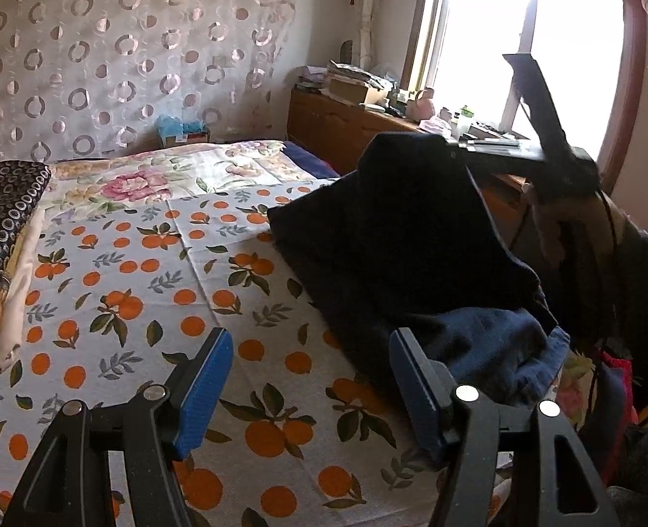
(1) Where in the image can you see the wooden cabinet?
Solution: column 348, row 127
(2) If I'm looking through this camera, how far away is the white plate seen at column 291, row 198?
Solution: can't see any white plate
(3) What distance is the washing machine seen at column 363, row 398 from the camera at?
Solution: no washing machine in this image
